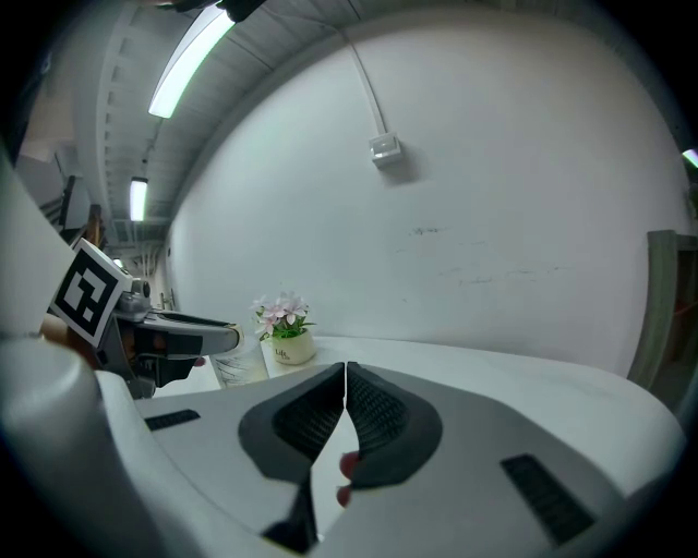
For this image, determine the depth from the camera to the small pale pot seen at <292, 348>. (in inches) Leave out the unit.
15.4
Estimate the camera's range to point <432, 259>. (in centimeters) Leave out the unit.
39.9
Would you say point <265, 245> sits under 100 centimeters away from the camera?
Yes
